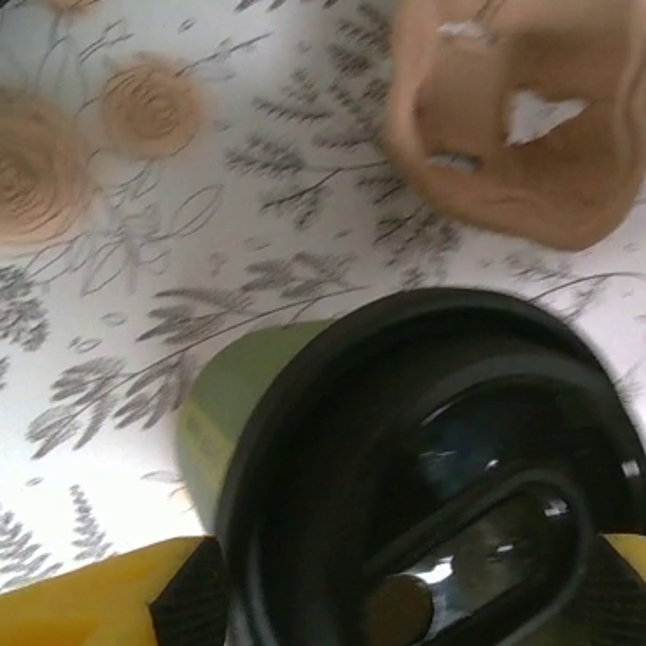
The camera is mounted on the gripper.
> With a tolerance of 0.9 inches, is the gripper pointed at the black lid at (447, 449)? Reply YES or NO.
YES.
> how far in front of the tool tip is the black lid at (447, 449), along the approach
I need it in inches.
Around 0.7 inches forward.
